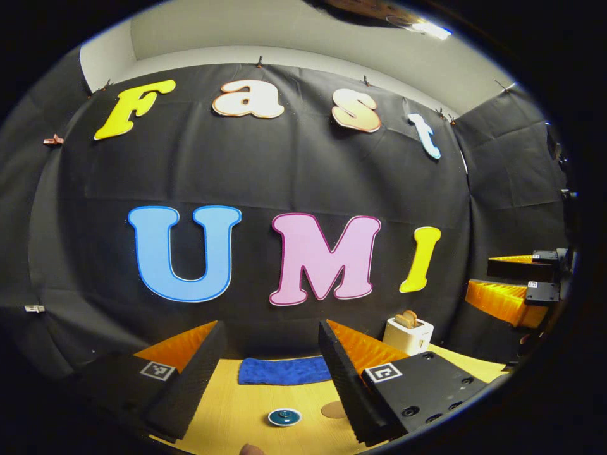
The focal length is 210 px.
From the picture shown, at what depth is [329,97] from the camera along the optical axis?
596 millimetres

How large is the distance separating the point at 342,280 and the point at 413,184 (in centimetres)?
45.9

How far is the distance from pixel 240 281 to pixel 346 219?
0.360 meters

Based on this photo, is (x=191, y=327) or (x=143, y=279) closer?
(x=143, y=279)

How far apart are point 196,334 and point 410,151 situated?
2.767 ft

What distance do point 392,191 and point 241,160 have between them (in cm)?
49.2

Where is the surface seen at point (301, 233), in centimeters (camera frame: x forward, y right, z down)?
(53.9, -0.6, 1.8)

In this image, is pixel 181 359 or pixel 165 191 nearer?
pixel 181 359

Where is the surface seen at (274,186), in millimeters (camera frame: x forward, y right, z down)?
(527, -77, -126)

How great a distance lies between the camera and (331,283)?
573mm

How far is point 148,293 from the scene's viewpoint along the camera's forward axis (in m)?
0.413

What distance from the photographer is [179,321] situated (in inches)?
17.94

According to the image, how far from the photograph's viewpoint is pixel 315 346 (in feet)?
1.977

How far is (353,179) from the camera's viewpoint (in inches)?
23.47

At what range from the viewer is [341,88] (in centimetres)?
60.9

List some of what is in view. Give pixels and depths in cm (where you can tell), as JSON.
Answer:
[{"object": "round brown coaster", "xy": [334, 410]}, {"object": "white toaster", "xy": [408, 334], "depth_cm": 52.8}, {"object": "teacup", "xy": [285, 417]}, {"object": "wooden table", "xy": [231, 411]}, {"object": "folded blue cloth", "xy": [284, 371], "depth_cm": 51.4}]

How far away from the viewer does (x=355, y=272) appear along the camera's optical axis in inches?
23.27

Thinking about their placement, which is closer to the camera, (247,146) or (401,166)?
(247,146)
